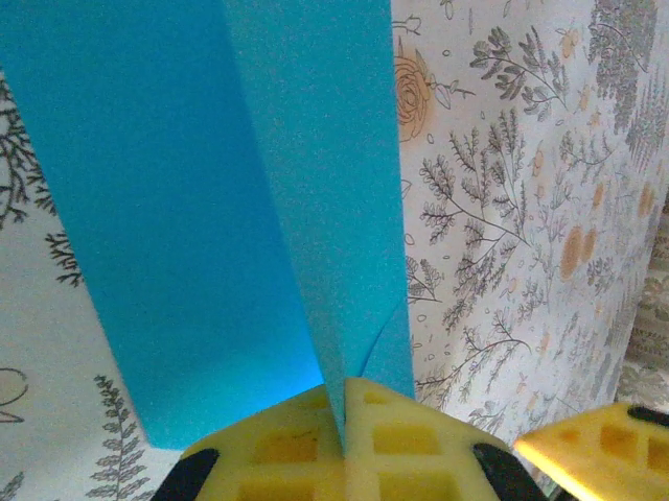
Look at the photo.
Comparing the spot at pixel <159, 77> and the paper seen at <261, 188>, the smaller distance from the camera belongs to the spot at pixel <159, 77>.
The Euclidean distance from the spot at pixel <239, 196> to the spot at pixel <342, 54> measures 1.9 inches.
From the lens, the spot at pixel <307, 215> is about 4.3 inches away.
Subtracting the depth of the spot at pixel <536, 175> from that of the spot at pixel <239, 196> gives -5.0 inches.
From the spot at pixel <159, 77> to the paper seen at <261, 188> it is 1.2 inches.
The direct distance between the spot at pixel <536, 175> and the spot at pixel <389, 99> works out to 5.2 inches.
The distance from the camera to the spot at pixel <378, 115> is 4.8 inches.
